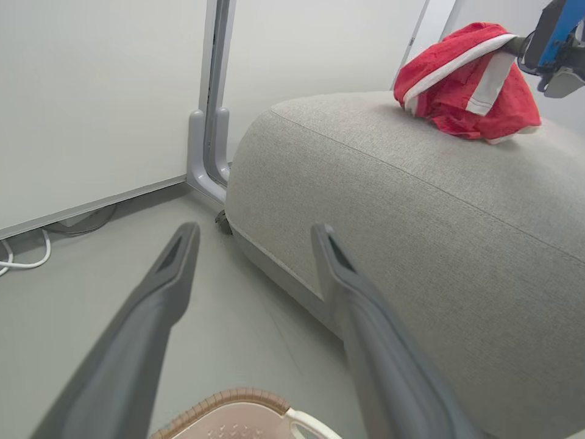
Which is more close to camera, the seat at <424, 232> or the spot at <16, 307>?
seat at <424, 232>
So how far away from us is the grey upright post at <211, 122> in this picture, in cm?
71.5
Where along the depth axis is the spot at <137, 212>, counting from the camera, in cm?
68.6
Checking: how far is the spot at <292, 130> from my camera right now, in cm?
43.0
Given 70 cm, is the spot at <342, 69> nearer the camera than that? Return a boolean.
False
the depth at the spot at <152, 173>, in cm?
64.6
